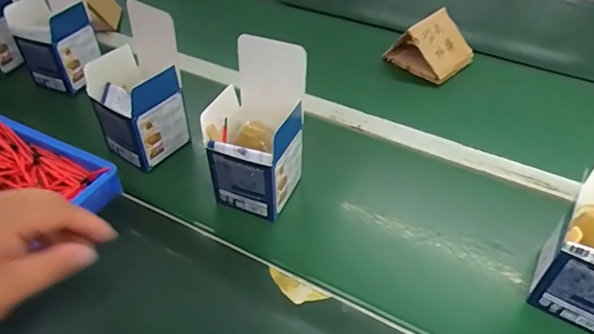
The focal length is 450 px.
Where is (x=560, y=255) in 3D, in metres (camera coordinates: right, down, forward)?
(0.237, 0.079, 0.404)

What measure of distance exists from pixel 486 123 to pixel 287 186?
0.427m

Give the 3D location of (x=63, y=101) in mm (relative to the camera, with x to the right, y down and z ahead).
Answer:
(-362, -101, 697)

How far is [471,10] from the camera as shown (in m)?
0.988

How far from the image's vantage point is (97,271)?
488 millimetres

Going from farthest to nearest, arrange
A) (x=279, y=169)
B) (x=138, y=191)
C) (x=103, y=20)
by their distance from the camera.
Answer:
(x=103, y=20) → (x=138, y=191) → (x=279, y=169)

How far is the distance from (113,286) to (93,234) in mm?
187

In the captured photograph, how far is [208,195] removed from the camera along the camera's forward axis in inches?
26.85

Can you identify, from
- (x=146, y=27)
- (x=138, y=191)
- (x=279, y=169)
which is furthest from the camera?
(x=138, y=191)

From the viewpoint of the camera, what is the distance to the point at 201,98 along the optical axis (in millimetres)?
608

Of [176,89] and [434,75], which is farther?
[434,75]

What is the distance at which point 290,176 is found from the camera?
533 millimetres

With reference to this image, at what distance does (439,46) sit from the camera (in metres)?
0.733

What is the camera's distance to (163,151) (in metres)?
0.601

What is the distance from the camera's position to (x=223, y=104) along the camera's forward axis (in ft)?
1.680

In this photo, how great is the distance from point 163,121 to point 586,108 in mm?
652

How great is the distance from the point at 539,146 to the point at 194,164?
571mm

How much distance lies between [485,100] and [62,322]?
0.697 m

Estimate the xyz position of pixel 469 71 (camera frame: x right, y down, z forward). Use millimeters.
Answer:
(289, -160, 753)

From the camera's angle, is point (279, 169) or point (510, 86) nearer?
point (279, 169)

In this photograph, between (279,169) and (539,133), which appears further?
(539,133)

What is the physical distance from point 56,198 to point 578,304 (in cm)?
46.2

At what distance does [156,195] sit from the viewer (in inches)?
25.22
